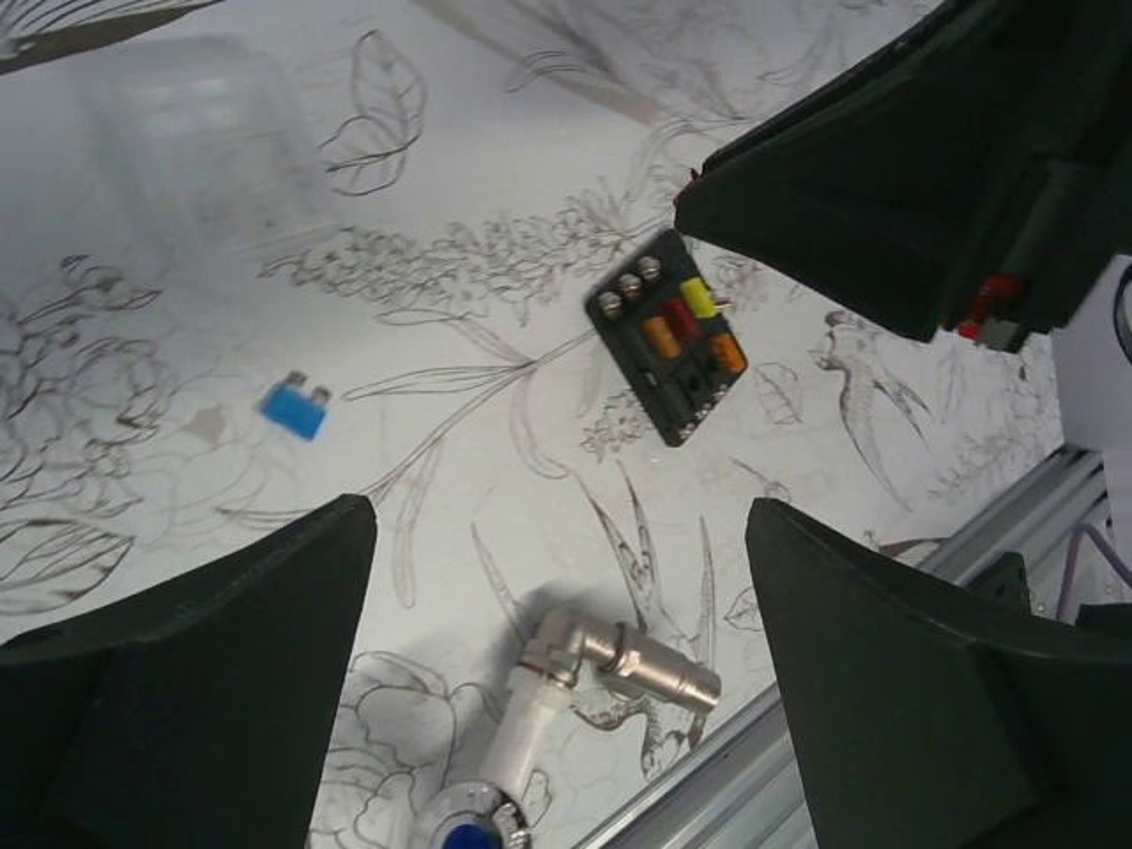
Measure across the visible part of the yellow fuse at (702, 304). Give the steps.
True size: about 2.0 cm
Edges: (688, 279), (710, 318)
Size in pixels = sqrt((710 - 688)^2 + (318 - 279)^2) = 45 px
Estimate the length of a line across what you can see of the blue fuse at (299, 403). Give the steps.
True size: about 1.9 cm
Edges: (273, 389), (322, 417)
Size in pixels = sqrt((322 - 273)^2 + (417 - 389)^2) = 56 px
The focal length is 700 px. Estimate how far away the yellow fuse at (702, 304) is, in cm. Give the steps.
Distance from the camera = focal length * true size / size in pixels = 700 * 2.0 / 45 = 31.1 cm
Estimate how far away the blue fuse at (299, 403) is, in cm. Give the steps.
Distance from the camera = focal length * true size / size in pixels = 700 * 1.9 / 56 = 23.8 cm
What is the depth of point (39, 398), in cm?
19.9
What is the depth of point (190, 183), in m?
0.220
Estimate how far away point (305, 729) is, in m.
0.112
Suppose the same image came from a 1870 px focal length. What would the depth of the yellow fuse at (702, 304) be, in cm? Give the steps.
Distance from the camera = focal length * true size / size in pixels = 1870 * 2.0 / 45 = 83.1 cm
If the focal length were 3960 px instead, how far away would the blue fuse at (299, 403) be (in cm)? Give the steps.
Distance from the camera = focal length * true size / size in pixels = 3960 * 1.9 / 56 = 134.4 cm
